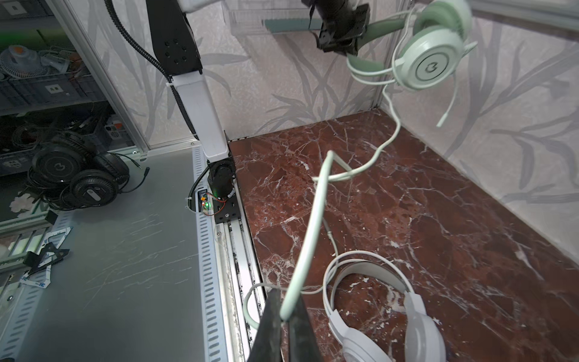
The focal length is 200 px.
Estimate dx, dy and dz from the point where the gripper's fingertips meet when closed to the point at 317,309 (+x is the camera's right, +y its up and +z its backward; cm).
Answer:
(7.6, -19.8, -33.1)

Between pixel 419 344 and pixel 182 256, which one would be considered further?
pixel 182 256

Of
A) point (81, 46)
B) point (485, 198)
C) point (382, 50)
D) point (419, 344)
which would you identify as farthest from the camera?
point (382, 50)

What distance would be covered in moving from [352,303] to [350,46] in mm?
516

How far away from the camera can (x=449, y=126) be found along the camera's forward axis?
713 mm

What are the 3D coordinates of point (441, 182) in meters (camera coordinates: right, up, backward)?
(0.509, 0.001, -0.647)

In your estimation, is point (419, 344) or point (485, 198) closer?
point (419, 344)

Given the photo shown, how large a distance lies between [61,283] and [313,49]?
95.9cm

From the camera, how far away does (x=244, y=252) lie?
1.666 feet

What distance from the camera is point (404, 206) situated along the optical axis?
1.936 ft

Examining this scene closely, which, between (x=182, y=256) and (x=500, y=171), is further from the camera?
(x=500, y=171)

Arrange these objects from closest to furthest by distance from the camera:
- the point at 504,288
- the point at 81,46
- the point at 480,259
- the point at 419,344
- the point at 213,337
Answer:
1. the point at 419,344
2. the point at 213,337
3. the point at 504,288
4. the point at 480,259
5. the point at 81,46

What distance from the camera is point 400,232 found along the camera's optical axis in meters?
0.54

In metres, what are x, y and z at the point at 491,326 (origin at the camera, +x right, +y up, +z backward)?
(0.416, -0.267, -0.402)

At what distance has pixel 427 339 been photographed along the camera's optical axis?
31.1 cm

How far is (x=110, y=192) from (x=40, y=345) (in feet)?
1.07

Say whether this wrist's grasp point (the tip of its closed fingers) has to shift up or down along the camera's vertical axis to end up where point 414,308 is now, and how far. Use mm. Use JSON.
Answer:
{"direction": "down", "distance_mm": 167}

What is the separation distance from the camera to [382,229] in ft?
1.78

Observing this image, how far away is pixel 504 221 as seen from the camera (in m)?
0.55

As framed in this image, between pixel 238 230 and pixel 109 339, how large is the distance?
31.2cm

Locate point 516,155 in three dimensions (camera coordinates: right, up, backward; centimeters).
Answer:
(65.2, 7.0, -56.7)

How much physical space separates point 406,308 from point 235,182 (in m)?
0.53

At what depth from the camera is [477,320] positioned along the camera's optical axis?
0.41 m

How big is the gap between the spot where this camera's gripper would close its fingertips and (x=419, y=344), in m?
0.37

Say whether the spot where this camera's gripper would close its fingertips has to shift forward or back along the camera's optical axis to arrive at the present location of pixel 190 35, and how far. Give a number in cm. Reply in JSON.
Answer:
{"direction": "forward", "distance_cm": 22.2}

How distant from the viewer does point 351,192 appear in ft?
2.05

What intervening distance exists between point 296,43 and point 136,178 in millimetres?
698
